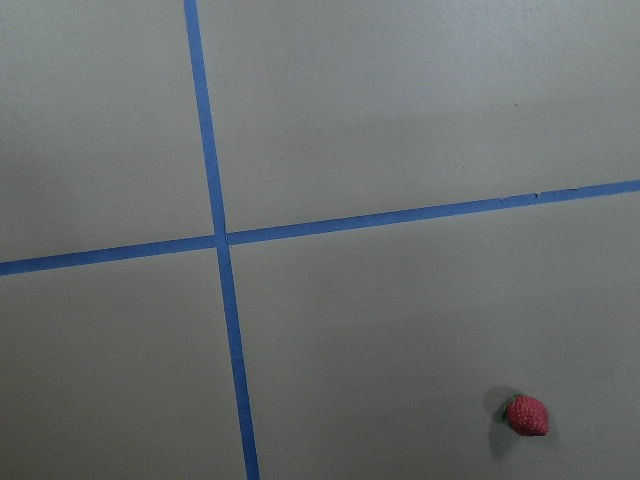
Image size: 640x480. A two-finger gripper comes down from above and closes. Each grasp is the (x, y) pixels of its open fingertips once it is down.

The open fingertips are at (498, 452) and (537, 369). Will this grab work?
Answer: Yes

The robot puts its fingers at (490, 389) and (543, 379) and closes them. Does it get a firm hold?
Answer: No

